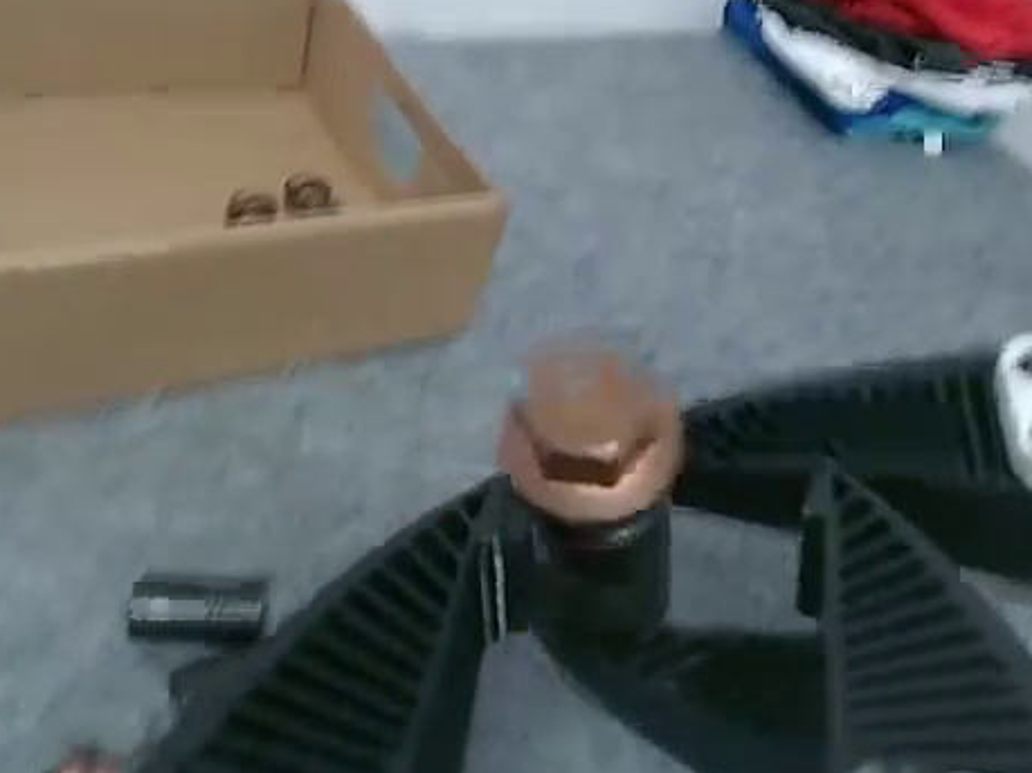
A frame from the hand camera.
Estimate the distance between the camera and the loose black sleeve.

About 27.8 cm

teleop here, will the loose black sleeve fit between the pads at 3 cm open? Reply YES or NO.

YES

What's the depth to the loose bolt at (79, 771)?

About 23.6 cm

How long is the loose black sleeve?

About 3.6 cm

